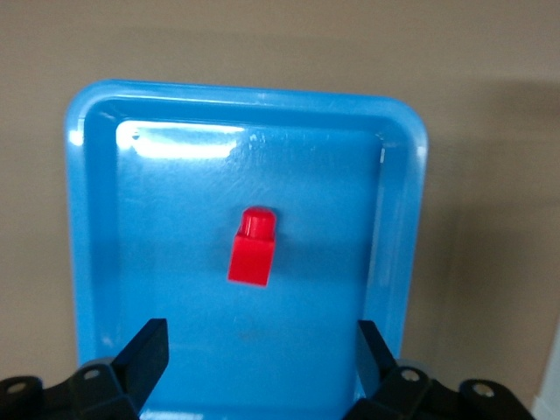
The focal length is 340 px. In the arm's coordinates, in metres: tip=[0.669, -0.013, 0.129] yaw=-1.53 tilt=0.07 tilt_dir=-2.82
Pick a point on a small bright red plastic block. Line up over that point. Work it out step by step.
Small bright red plastic block: at (253, 248)
Where the gripper would land: (267, 274)
Offset right in the image ≈ -0.009 m
Offset up in the image ≈ 0.021 m
Image right, in the arm's axes = (cos(yaw), sin(yaw)) = (cos(-1.53), sin(-1.53)) = (0.041, -0.999)
Image up, in the arm's axes = (-sin(yaw), cos(yaw)) = (0.999, 0.041)
Move = offset right × image right + offset up × image up = -0.009 × (0.041, -0.999) + 0.021 × (0.999, 0.041) = (0.021, 0.010) m
Goal = tip + move = (0.669, -0.013) + (0.021, 0.010) = (0.690, -0.003) m
Distance to move = √(0.021² + 0.010²) = 0.023 m
Lined up before the move (within 0.02 m)? 0.023 ≥ 0.02, so no
